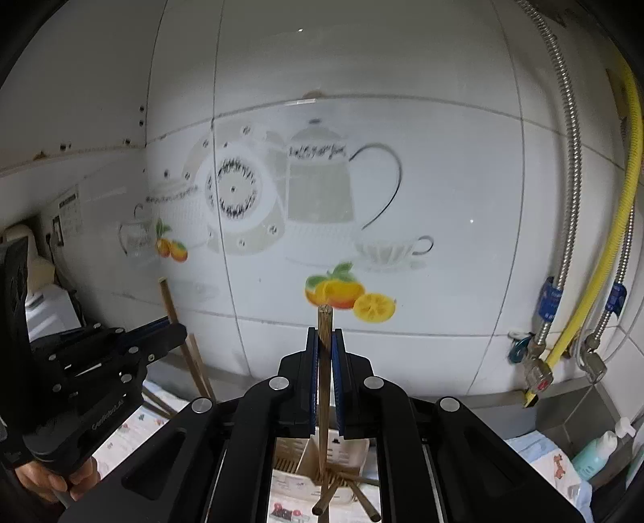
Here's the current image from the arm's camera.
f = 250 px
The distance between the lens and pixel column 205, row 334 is 13 inches.
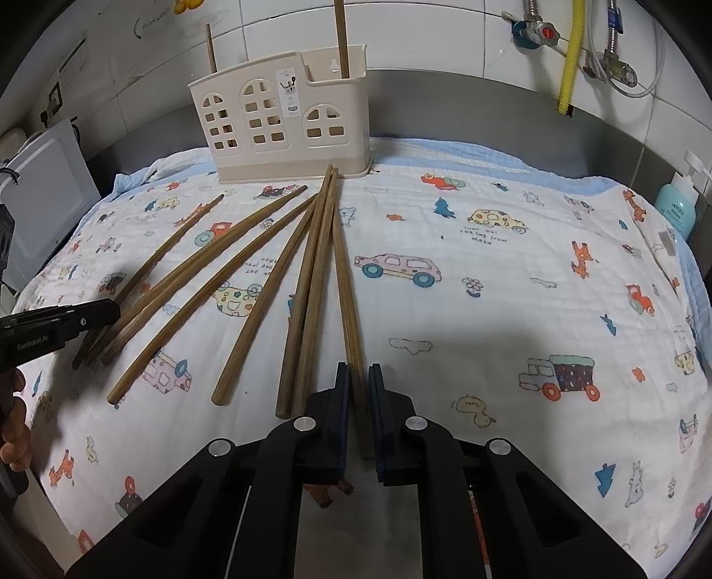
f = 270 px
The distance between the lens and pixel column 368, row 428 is 4 inches.
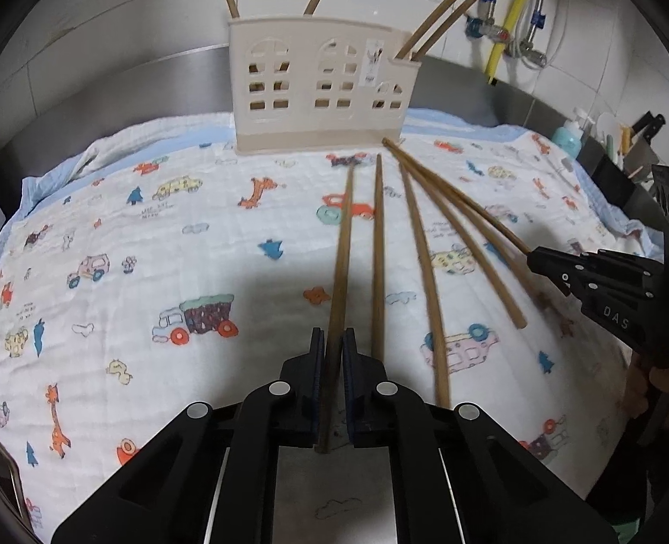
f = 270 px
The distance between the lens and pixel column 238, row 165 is 9 inches.
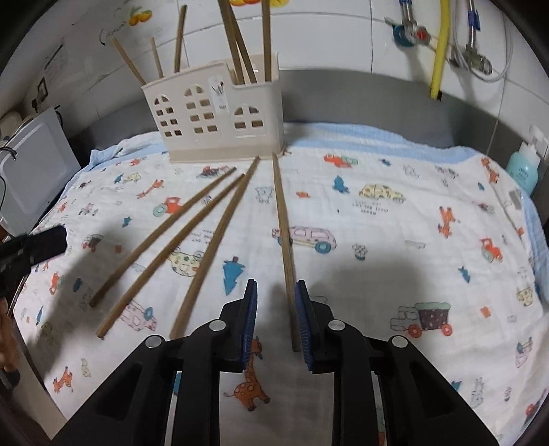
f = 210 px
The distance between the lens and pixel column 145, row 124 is 14 inches.
